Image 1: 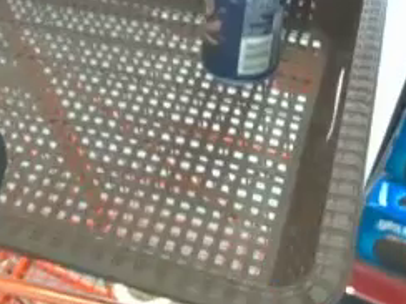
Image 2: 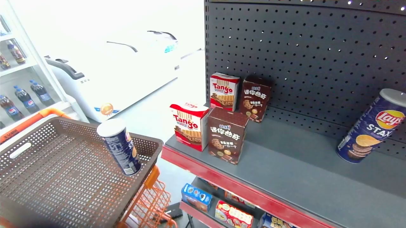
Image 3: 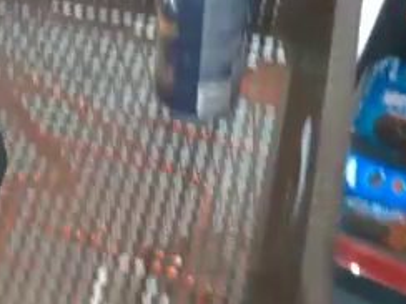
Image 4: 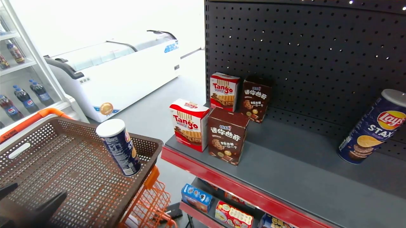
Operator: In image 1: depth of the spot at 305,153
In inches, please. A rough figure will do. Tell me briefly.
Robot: Approximately 15 inches.
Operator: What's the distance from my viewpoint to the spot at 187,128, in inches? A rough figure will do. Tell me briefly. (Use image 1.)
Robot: Maybe 16 inches.
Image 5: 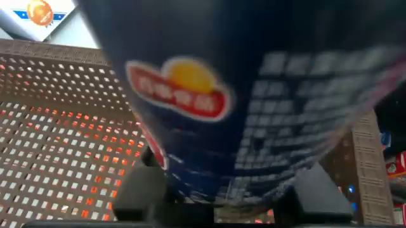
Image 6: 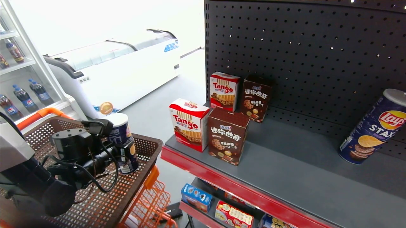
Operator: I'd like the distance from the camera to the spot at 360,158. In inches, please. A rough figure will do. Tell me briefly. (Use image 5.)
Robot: 6 inches from the camera.
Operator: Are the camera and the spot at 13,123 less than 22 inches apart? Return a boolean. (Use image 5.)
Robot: true
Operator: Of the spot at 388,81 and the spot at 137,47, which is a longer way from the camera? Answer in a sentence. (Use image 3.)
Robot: The spot at 388,81 is further.
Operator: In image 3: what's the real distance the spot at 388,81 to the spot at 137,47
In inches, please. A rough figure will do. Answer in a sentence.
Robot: It's about 15 inches.
